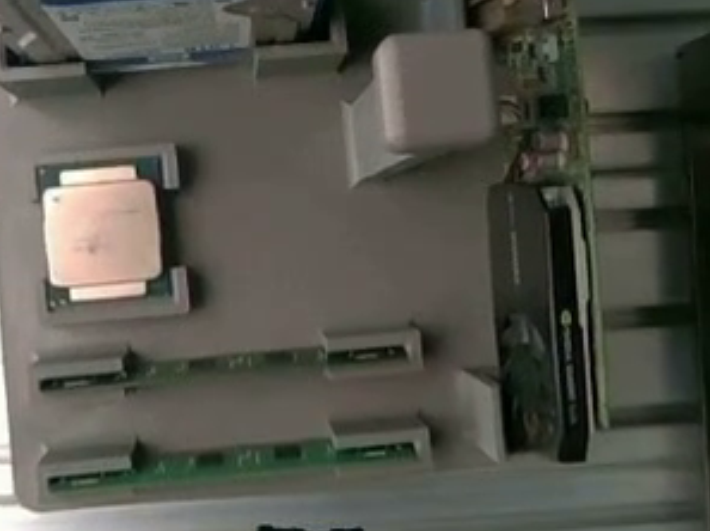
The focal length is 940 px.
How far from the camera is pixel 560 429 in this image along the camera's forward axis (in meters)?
0.313

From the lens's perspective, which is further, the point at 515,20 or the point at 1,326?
the point at 1,326

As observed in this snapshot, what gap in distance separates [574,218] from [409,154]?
0.086m

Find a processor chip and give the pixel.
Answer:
(103, 235)

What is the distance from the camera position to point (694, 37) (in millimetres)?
393

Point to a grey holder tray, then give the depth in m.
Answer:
(271, 218), 0.367 m

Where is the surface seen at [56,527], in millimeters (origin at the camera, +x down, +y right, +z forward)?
(103, -118, 368)

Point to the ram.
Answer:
(235, 460)

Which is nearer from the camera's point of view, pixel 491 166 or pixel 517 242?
pixel 517 242

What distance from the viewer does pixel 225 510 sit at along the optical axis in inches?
14.75

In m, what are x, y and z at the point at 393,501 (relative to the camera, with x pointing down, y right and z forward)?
(0.092, 0.014, 0.381)

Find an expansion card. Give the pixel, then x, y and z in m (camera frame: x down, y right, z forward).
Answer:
(546, 240), at (-0.008, 0.060, 0.306)

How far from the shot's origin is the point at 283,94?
1.205 feet

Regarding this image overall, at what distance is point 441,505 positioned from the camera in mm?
383

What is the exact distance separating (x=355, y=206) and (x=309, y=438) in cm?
9.2

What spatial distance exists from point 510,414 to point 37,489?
17.4 cm

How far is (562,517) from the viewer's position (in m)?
0.389

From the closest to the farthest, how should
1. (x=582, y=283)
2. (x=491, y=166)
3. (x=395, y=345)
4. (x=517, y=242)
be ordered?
(x=582, y=283) → (x=517, y=242) → (x=395, y=345) → (x=491, y=166)

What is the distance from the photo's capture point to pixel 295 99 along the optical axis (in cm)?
36.8

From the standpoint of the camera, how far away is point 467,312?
376mm

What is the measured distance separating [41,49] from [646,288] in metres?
0.252
